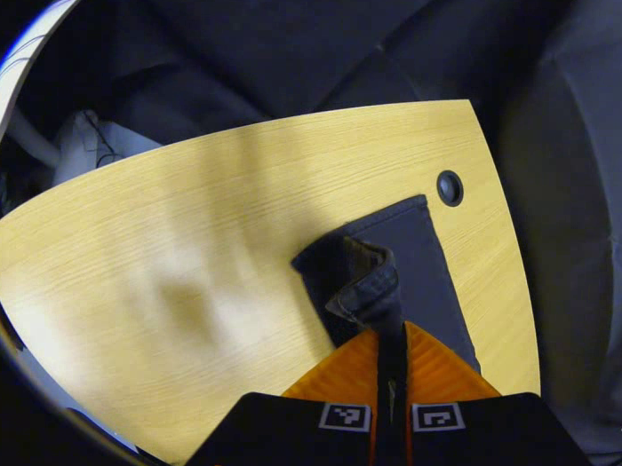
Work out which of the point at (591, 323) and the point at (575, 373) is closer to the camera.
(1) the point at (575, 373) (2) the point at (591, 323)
(2) the point at (591, 323)
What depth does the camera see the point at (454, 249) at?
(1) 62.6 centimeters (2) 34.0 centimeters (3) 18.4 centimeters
(2) 34.0 centimeters
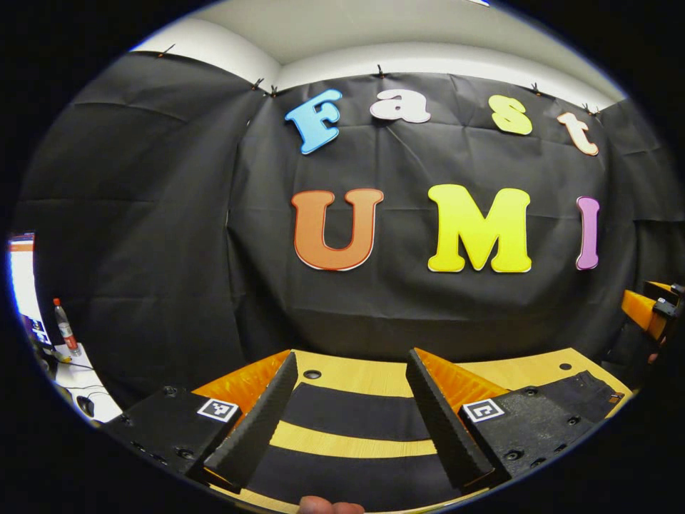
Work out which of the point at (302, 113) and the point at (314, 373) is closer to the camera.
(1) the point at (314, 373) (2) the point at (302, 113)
(1) the point at (314, 373)
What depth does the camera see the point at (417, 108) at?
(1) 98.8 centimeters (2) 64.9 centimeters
(2) 64.9 centimeters
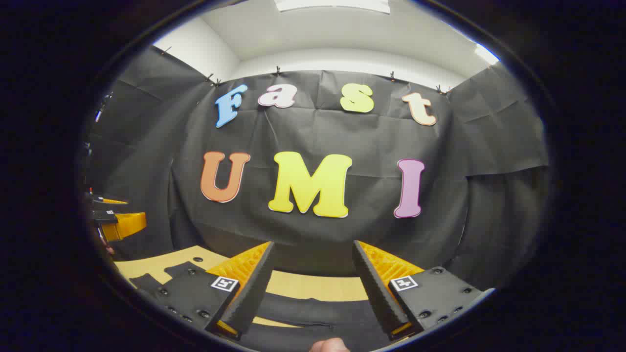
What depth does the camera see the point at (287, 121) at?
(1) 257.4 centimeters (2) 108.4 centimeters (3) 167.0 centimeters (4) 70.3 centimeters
(4) 70.3 centimeters
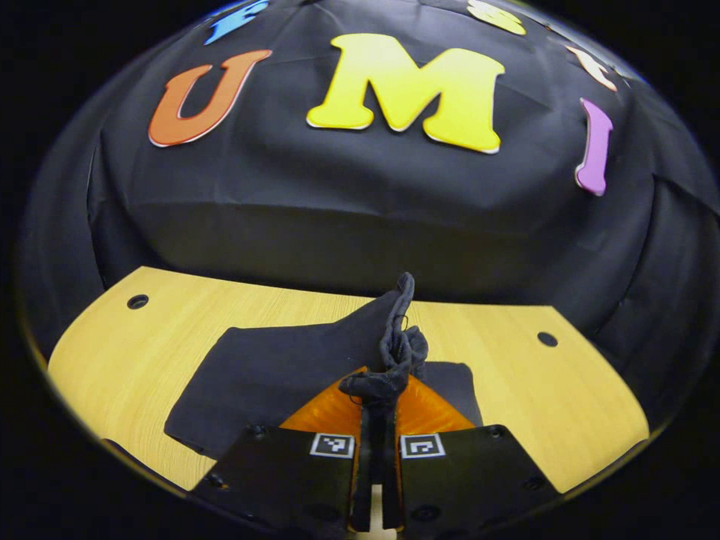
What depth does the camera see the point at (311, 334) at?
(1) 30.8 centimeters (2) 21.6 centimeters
(1) 30.8 centimeters
